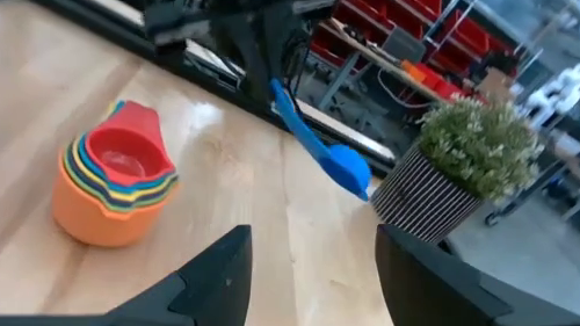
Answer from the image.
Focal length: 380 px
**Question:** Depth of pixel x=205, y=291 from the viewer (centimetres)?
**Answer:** Approx. 6.5 centimetres

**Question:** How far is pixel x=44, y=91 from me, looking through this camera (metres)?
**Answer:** Approx. 0.379 metres

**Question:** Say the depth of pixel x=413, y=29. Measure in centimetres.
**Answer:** Approx. 406.7 centimetres

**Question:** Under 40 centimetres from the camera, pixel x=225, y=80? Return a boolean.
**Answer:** False

